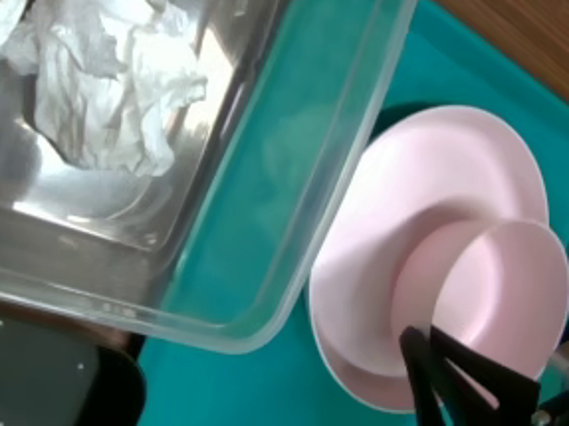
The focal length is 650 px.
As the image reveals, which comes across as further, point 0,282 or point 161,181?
point 161,181

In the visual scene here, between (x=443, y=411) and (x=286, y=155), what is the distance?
17.1 centimetres

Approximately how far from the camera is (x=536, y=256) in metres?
0.41

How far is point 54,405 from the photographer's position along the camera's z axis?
0.30 meters

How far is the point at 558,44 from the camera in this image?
43.9cm

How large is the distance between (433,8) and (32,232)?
24.7cm

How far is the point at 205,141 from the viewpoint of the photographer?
1.032 ft

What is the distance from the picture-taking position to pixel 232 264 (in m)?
0.29

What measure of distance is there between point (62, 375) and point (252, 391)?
0.11m

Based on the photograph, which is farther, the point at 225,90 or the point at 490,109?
the point at 490,109

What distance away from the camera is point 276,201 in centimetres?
26.9

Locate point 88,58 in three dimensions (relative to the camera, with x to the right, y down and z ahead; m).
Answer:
(-0.074, -0.059, 0.243)

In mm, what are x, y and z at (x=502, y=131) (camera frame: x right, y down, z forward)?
(135, -50, 399)

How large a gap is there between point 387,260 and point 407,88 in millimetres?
103

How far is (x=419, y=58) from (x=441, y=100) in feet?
0.10

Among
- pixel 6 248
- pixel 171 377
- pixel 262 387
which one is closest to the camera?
pixel 6 248

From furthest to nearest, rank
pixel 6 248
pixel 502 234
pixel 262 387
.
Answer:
1. pixel 502 234
2. pixel 262 387
3. pixel 6 248

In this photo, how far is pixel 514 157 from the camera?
1.351 feet

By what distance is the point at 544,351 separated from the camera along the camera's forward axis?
1.364 feet

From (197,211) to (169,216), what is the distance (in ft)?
0.04

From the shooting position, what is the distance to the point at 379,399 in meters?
0.39

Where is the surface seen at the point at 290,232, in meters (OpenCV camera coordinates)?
(0.002, 0.007, 0.241)

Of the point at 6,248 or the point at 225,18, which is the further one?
the point at 225,18
